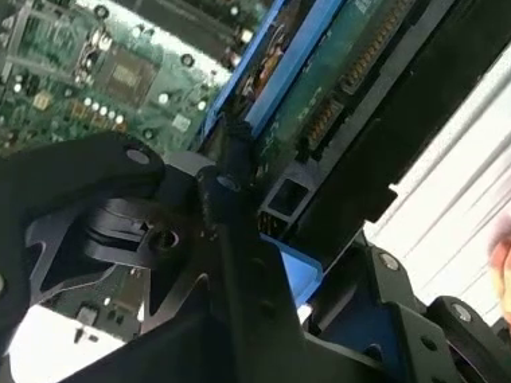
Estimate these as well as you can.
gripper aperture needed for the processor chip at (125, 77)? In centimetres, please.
4.0
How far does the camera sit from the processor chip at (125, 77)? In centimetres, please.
43.5
